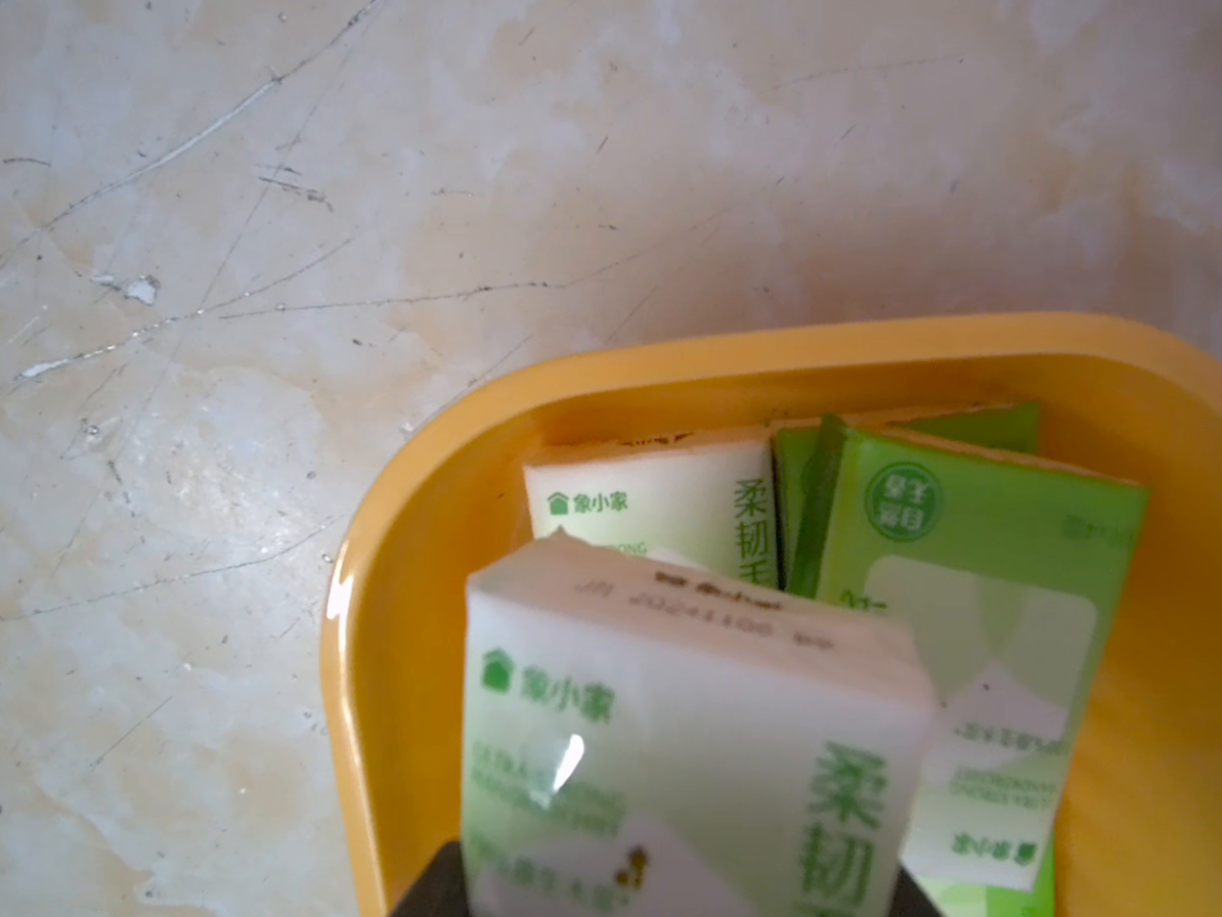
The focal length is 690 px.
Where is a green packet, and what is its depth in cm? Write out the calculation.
Position in the image: (654, 765)
Edges: (461, 825), (902, 836)
Span in the image = √((902 - 461)² + (836 - 825)²) = 441 px
True span ≈ 4.8 cm
Depth = focal length · true span / span in the image = 690 · 4.8 / 441 = 7.5 cm
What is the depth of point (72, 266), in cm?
16.3
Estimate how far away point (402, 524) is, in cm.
11.0
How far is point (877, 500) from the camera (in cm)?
11.6
